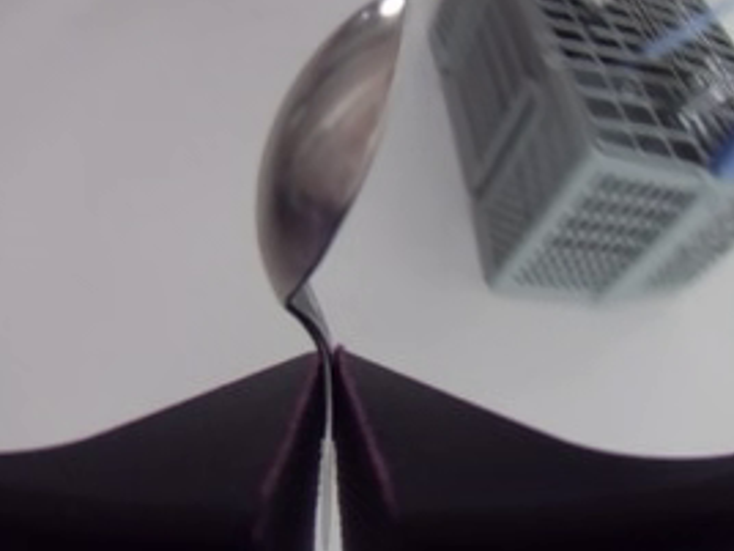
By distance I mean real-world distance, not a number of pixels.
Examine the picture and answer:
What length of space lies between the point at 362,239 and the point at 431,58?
16.2 centimetres

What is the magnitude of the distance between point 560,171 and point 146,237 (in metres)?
0.198

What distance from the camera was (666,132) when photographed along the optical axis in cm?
23.9

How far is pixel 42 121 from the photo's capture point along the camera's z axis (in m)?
0.313

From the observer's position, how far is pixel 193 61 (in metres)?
0.360

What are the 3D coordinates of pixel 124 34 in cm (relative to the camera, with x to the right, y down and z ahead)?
(-15.7, -15.3, 35.9)

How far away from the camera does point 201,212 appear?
0.310m

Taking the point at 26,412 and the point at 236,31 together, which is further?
the point at 236,31

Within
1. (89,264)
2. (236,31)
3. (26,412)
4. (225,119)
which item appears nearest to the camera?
(26,412)

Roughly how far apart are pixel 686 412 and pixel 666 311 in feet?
0.212

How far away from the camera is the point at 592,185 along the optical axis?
246 millimetres

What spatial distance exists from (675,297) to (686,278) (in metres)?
0.024

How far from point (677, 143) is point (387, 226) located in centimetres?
15.6

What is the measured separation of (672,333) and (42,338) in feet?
1.117

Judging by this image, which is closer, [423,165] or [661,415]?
[661,415]

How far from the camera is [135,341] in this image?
0.885 ft

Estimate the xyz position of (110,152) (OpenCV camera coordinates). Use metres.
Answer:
(-0.139, -0.065, 0.314)

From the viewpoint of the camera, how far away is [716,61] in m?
0.287

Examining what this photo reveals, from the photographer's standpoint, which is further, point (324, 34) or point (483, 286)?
point (324, 34)

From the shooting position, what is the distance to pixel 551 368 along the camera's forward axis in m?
0.312

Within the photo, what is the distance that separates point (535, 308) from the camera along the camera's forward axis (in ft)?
1.075

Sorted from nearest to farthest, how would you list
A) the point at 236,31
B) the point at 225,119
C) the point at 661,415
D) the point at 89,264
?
1. the point at 89,264
2. the point at 661,415
3. the point at 225,119
4. the point at 236,31

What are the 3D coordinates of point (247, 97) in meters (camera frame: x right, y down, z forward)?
(-0.071, -0.105, 0.354)
